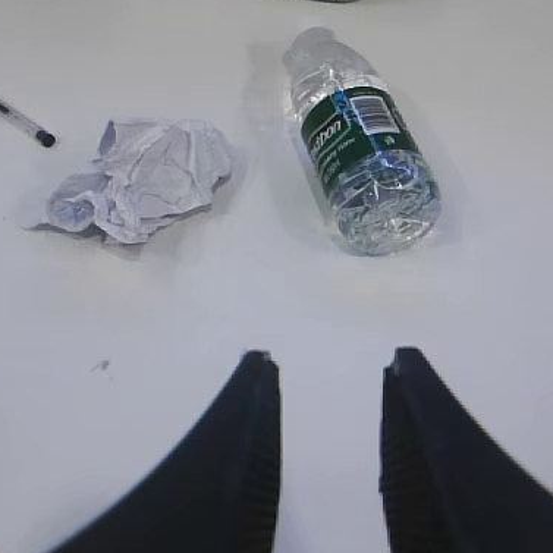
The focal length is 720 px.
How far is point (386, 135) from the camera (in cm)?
39.9
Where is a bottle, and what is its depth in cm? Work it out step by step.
Position in the image: (361, 145)
Edge pixels: (308, 163), (402, 119)
Apparent span = sqrt((402 - 308)^2 + (163 - 119)^2) = 104 px
Physical span: about 6.1 cm
Depth = focal length * physical span / apparent span = 720 * 6.1 / 104 = 42.2 cm
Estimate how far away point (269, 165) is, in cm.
45.8
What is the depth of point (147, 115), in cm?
47.8
